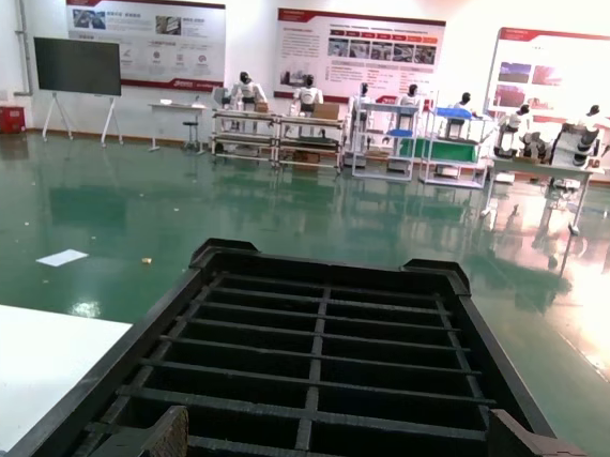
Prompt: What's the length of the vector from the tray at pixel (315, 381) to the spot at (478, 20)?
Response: 719 centimetres.

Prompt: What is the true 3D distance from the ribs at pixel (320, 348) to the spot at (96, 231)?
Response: 326 centimetres.

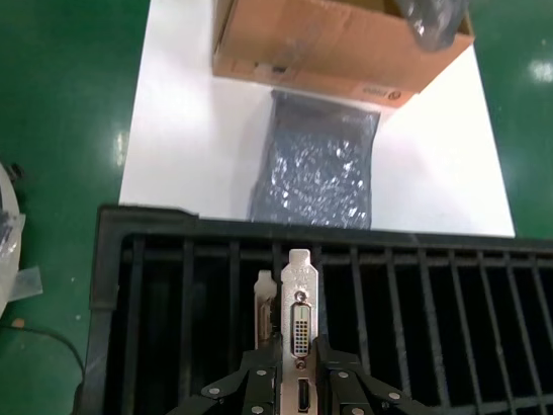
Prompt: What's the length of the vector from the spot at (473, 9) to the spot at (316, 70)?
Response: 203 centimetres.

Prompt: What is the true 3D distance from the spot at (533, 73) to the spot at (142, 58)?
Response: 224 centimetres.

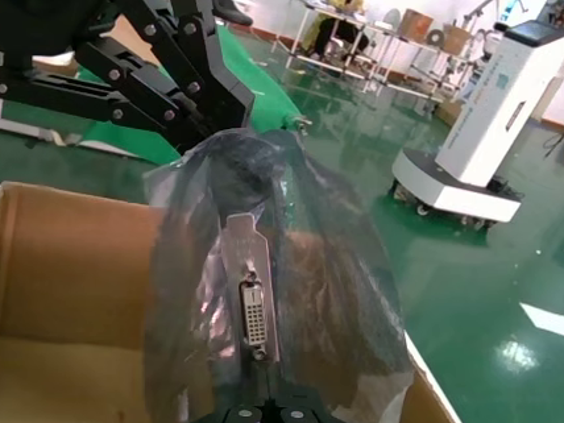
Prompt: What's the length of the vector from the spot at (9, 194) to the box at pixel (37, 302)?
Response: 11 centimetres.

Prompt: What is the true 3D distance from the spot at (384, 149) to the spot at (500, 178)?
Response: 97 centimetres.

